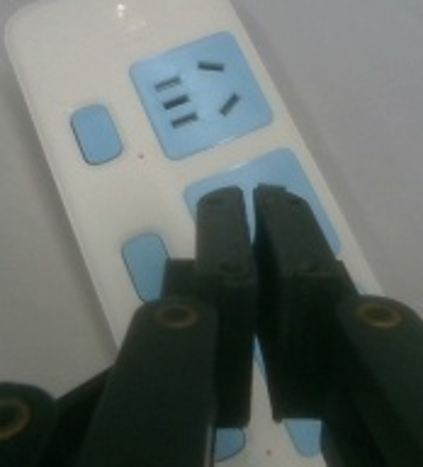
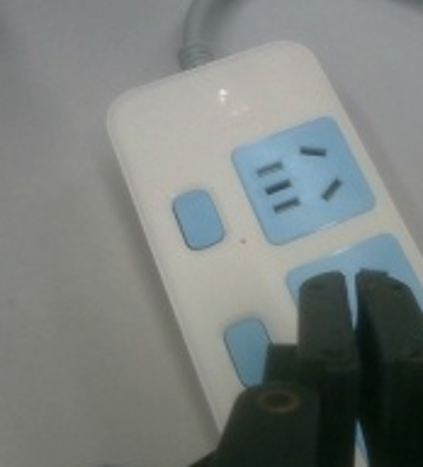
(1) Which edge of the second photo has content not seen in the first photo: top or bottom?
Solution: top
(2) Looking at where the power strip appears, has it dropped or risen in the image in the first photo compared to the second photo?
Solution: risen
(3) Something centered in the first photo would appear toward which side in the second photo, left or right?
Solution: right
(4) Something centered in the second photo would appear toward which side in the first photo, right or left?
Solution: left
